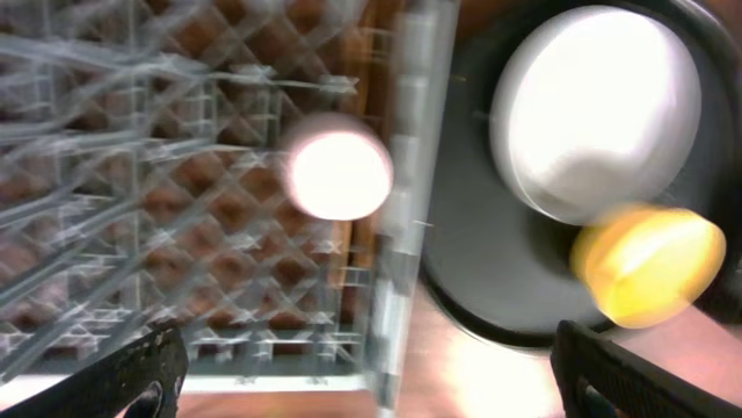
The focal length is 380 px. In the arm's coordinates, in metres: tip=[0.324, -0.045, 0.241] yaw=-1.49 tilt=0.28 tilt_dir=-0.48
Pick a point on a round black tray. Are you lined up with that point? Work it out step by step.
Round black tray: at (503, 286)
Spot straight below the gripper: (336, 213)
Gap right in the picture ~ 0.178 m
Gap up in the picture ~ -0.108 m
Picture right, in the arm's axes = (cos(yaw), sin(yaw)) = (cos(-1.49), sin(-1.49)) = (0.081, -0.997)
Picture up, in the arm's axes = (-sin(yaw), cos(yaw)) = (0.997, 0.081)
Move = gap right * picture right + gap up * picture up = 0.178 * (0.081, -0.997) + (-0.108) * (0.997, 0.081) = (-0.093, -0.186) m
New position = tip + move = (0.324, -0.045) + (-0.093, -0.186) = (0.231, -0.231) m
Distance to move = sqrt((-0.093)**2 + (-0.186)**2) = 0.208 m
Lined up (within 0.02 m)? 0.208 >= 0.02, so no
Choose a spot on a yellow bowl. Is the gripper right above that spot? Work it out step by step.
Yellow bowl: at (647, 256)
Spot straight below the gripper: (336, 213)
Gap right in the picture ~ 0.279 m
Gap up in the picture ~ -0.058 m
Picture right, in the arm's axes = (cos(yaw), sin(yaw)) = (cos(-1.49), sin(-1.49)) = (0.081, -0.997)
Picture up, in the arm's axes = (-sin(yaw), cos(yaw)) = (0.997, 0.081)
Move = gap right * picture right + gap up * picture up = 0.279 * (0.081, -0.997) + (-0.058) * (0.997, 0.081) = (-0.035, -0.283) m
New position = tip + move = (0.324, -0.045) + (-0.035, -0.283) = (0.289, -0.328) m
Distance to move = sqrt((-0.035)**2 + (-0.283)**2) = 0.285 m
Lined up (within 0.02 m)? 0.285 >= 0.02, so no
